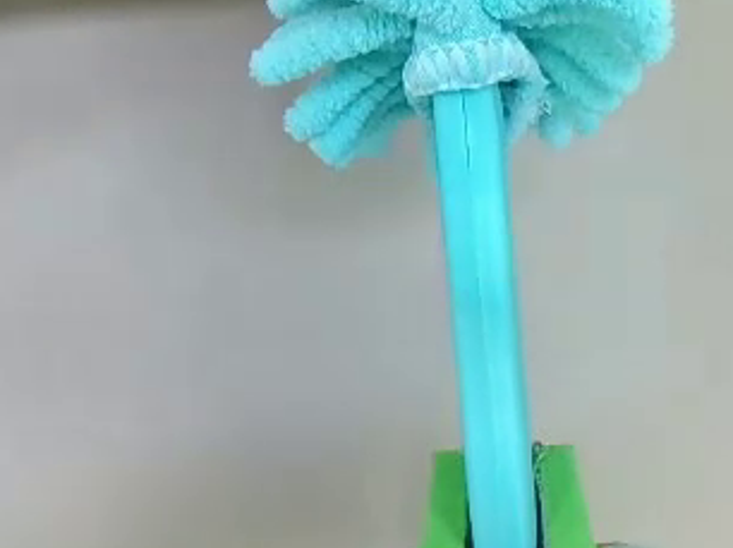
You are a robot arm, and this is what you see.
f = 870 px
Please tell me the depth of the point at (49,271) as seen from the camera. 0.358 metres
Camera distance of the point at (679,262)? 0.383 metres
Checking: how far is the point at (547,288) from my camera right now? 0.377 metres
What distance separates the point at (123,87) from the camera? 0.365 metres
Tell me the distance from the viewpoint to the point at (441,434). 0.370 metres
